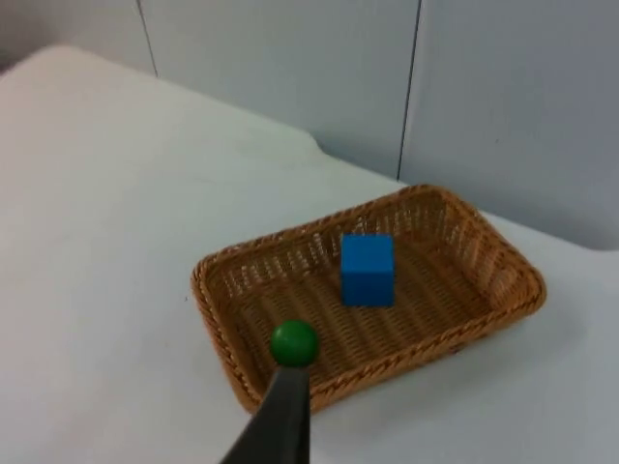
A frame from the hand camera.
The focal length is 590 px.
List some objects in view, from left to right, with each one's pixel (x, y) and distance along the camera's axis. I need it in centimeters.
- green ball: [294, 343], 52.6 cm
- blue cube: [368, 264], 56.5 cm
- brown wicker basket: [459, 282], 61.5 cm

